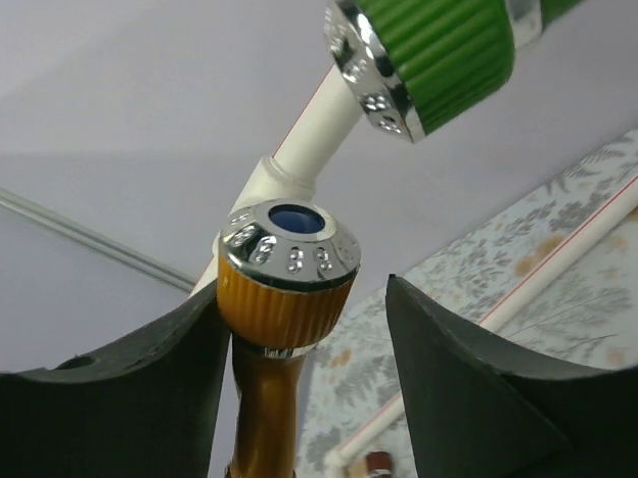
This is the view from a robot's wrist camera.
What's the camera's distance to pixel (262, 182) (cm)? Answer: 20.4 cm or so.
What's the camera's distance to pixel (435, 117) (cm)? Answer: 8.7 cm or so.
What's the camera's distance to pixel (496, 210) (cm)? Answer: 63.6 cm or so.
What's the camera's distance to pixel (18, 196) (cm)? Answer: 81.1 cm or so.
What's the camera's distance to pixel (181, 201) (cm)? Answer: 74.3 cm or so.
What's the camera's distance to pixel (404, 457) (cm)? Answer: 56.4 cm or so.
